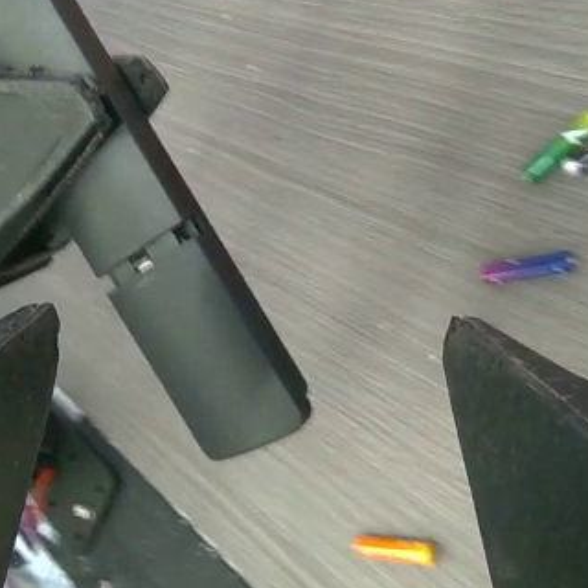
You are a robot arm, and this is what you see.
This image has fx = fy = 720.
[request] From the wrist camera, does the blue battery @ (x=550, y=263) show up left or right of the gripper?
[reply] That's right.
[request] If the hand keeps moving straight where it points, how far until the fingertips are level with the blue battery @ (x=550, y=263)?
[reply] Approximately 125 millimeters.
